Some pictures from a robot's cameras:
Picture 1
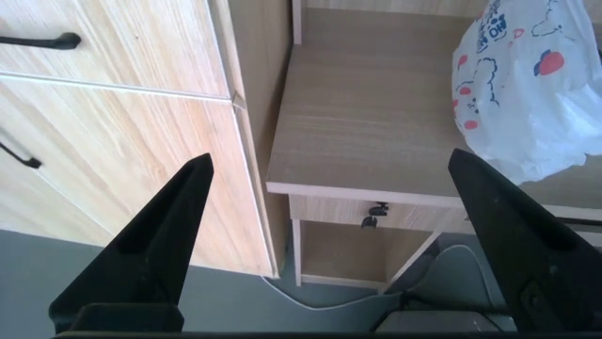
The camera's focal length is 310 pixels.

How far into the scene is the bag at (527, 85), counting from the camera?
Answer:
35.4 cm, roughly.
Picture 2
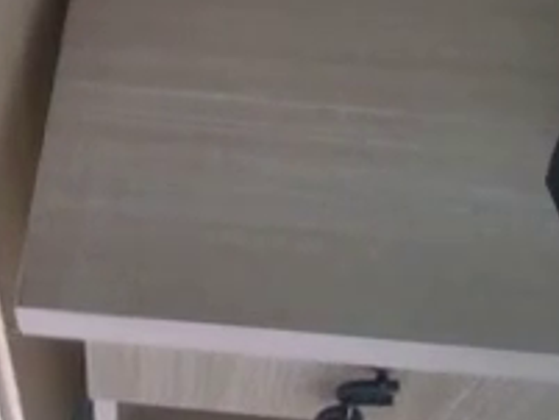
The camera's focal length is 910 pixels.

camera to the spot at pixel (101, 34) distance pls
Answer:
About 49.3 cm.
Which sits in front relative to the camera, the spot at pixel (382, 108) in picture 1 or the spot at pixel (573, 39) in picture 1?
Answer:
The spot at pixel (573, 39) in picture 1, it seems.
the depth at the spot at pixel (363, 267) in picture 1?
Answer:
About 97.9 cm.
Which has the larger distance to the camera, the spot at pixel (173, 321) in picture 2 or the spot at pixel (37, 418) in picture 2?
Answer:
The spot at pixel (37, 418) in picture 2, I'd say.
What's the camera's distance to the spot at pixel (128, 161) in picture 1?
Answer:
Roughly 53.4 cm.
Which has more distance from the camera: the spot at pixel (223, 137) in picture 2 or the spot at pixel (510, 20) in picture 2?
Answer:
The spot at pixel (510, 20) in picture 2 is farther.
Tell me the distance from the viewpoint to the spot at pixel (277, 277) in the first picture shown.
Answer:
I'd estimate 104.9 cm.
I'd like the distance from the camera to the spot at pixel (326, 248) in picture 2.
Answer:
The camera is 44.2 cm from the spot at pixel (326, 248) in picture 2.
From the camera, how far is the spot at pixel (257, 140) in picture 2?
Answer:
The spot at pixel (257, 140) in picture 2 sits about 47.1 cm away.
